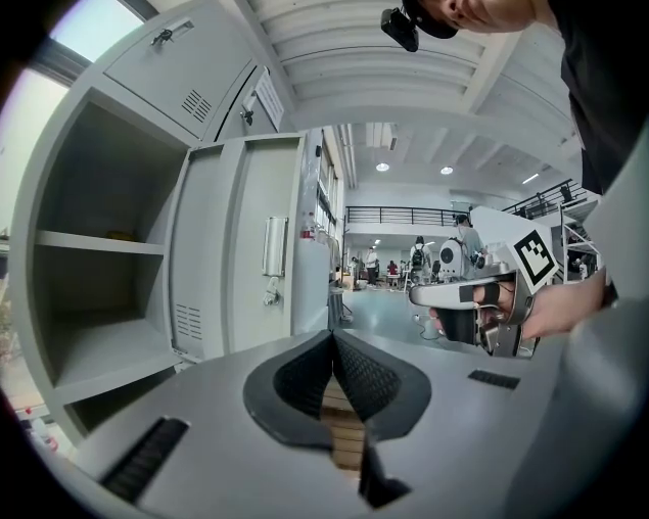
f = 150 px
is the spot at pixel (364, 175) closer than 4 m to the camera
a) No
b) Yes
a) No
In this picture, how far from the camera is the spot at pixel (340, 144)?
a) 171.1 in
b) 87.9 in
a) 171.1 in
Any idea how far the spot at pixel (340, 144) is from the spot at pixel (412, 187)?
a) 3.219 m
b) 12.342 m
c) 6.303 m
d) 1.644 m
a) 3.219 m
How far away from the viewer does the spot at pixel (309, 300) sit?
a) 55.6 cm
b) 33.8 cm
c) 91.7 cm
c) 91.7 cm
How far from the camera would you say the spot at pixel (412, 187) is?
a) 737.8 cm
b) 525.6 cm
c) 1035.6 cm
b) 525.6 cm
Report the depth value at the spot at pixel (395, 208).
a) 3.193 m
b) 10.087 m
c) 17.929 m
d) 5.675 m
d) 5.675 m
